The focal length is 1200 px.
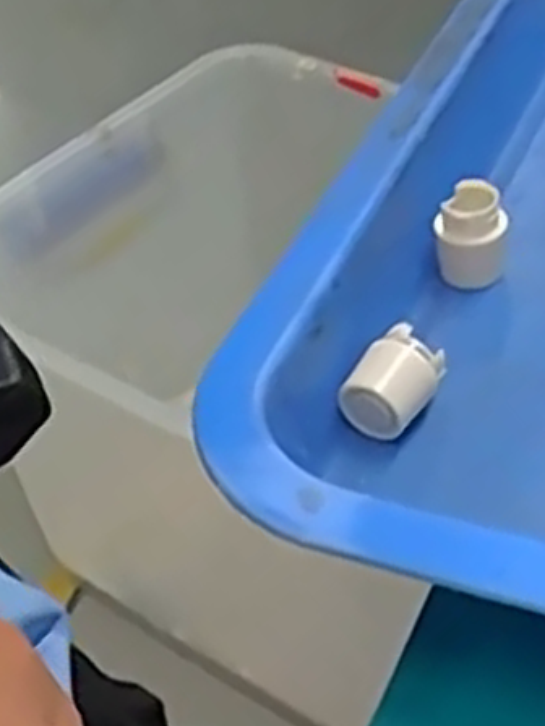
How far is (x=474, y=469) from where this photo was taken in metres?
0.317

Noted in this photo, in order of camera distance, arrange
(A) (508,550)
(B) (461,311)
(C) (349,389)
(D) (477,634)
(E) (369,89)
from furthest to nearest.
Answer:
(E) (369,89) → (B) (461,311) → (C) (349,389) → (D) (477,634) → (A) (508,550)

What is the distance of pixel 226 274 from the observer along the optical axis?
1.236 m

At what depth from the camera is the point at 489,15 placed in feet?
1.398

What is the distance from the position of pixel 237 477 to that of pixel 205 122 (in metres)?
1.042

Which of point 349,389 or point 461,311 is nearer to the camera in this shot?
point 349,389

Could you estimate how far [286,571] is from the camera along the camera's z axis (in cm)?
100.6

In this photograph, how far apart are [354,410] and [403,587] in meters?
0.653

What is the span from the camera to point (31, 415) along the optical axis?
11.12 inches

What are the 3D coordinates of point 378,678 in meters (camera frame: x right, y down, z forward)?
(0.087, 0.258, 0.965)

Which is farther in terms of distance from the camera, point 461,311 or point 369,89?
point 369,89

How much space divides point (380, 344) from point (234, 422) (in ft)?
0.194

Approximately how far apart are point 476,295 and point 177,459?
2.307 feet

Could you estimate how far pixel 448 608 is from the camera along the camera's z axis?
0.273 m

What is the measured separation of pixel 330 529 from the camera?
255mm

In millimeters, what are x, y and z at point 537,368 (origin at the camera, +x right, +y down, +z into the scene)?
(77, 2, 348)

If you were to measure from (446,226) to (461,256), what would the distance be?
0.013 m

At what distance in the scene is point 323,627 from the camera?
0.991m

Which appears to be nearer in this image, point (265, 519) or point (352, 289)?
point (265, 519)

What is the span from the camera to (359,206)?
0.340 meters

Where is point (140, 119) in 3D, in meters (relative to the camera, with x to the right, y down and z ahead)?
(-0.127, -0.234, 1.190)

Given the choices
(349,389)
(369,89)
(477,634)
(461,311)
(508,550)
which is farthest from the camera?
(369,89)
